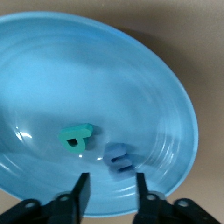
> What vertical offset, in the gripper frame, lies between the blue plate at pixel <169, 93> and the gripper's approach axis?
Up 8.0 centimetres
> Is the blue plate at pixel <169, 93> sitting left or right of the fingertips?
Right
